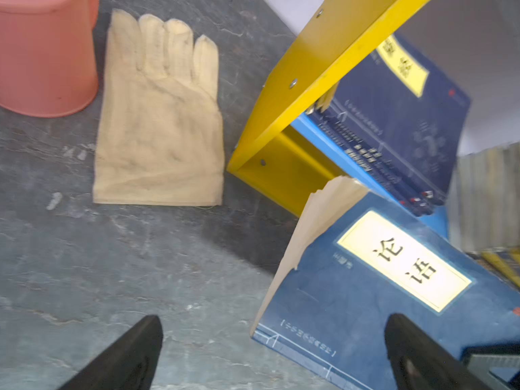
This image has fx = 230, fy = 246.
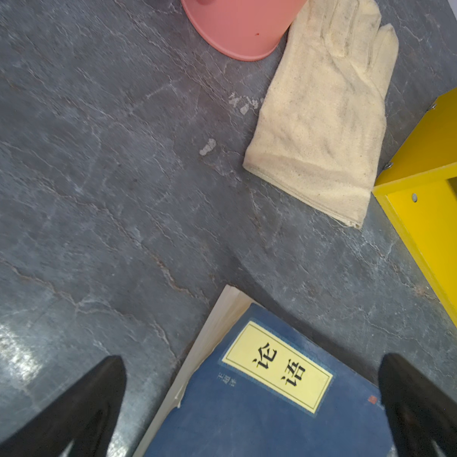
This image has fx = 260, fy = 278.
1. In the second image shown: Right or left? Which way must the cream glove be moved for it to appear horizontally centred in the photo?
left
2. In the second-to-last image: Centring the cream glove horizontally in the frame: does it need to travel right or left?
right
